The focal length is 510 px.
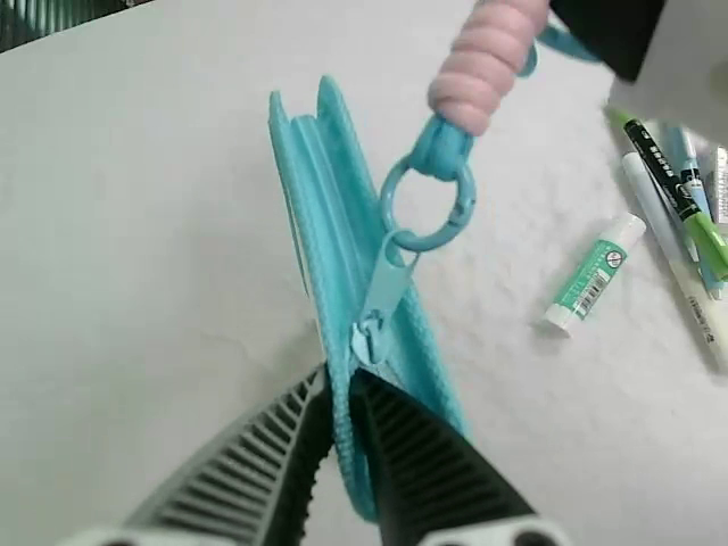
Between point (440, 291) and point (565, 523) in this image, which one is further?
point (440, 291)

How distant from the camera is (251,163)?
0.38 m

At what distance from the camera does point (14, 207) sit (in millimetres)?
410

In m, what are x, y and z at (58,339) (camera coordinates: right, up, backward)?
(-0.213, -0.046, -0.361)

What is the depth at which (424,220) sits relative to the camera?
0.35 meters

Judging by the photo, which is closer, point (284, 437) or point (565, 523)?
point (284, 437)

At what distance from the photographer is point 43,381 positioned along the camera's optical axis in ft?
1.16

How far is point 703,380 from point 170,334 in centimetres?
32.9

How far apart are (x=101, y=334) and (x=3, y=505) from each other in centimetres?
12.5

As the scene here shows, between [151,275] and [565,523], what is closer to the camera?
[565,523]

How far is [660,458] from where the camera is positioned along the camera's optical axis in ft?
0.93

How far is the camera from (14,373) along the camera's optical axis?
36.1 centimetres

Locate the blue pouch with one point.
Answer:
[320, 193]

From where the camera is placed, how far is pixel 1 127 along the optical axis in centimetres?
44.1

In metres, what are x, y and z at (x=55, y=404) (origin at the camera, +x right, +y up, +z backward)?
(-0.207, -0.087, -0.345)

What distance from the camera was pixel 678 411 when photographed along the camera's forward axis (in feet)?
0.95

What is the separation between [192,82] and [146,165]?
80mm

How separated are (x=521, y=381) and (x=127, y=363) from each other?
255 mm
